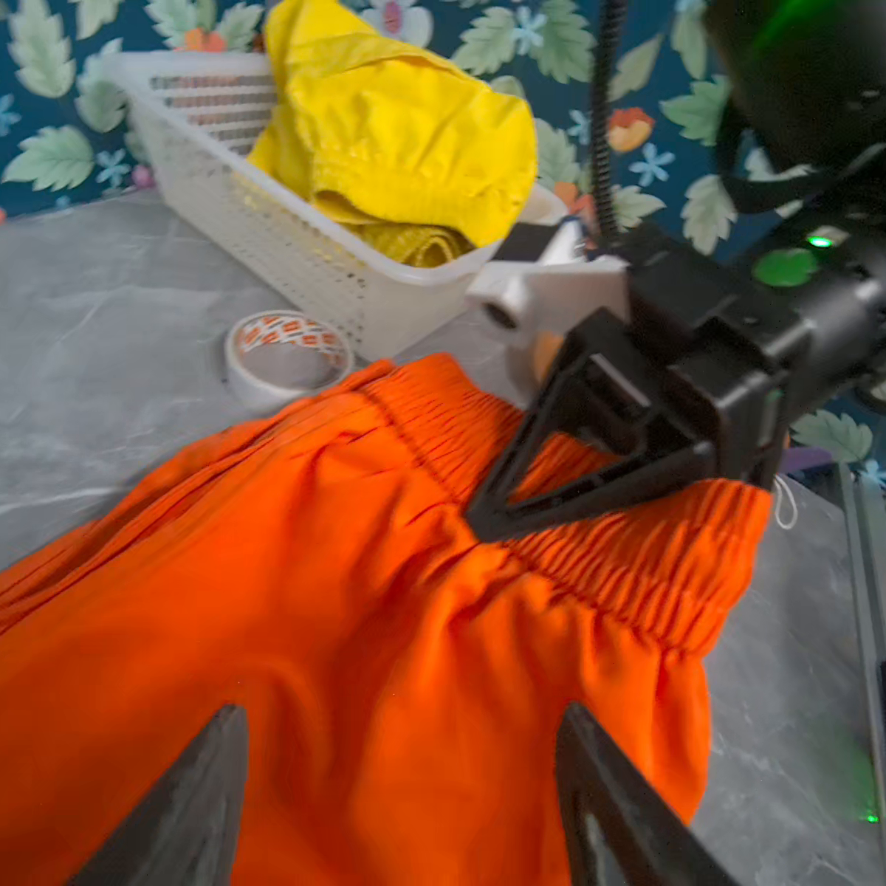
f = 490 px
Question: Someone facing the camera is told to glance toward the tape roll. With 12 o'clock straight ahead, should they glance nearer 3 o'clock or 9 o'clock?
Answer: 3 o'clock

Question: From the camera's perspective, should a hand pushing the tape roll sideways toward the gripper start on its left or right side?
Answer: left

